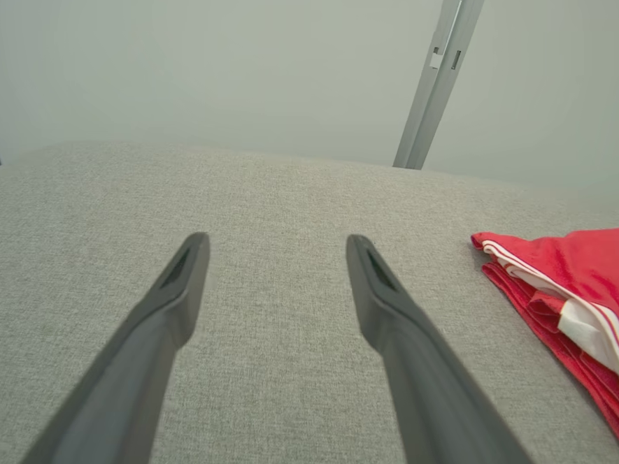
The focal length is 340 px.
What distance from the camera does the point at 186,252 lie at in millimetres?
92

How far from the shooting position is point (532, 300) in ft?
0.87

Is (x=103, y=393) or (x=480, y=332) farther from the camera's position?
(x=480, y=332)

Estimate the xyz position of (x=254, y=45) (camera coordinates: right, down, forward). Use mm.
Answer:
(-110, -376, 663)

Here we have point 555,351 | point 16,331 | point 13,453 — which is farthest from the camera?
point 555,351

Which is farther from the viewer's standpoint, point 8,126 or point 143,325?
point 8,126

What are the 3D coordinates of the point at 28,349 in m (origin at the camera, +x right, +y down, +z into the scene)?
(-0.168, 0.071, 0.180)

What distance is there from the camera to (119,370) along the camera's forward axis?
0.197 ft

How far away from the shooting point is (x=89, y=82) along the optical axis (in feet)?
2.20

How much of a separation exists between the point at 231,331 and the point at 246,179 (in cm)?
21.0

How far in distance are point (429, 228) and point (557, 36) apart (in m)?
0.63

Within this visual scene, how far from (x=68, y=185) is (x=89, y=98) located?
19.67 inches

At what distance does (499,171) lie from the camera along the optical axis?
85.1 centimetres

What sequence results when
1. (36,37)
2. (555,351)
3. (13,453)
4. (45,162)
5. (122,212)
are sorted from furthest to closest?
(36,37)
(45,162)
(122,212)
(555,351)
(13,453)

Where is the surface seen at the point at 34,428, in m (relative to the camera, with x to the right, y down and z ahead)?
(-0.139, 0.101, 0.153)

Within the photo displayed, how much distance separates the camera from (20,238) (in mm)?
248

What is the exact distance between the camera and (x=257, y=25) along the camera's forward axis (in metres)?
0.64

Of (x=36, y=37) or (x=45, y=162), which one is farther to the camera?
(x=36, y=37)

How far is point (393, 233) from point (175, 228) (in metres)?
0.20

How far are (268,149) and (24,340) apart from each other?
658 millimetres

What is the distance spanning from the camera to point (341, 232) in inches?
12.61

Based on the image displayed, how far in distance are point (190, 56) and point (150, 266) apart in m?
0.58

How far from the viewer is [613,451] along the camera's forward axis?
0.21 metres
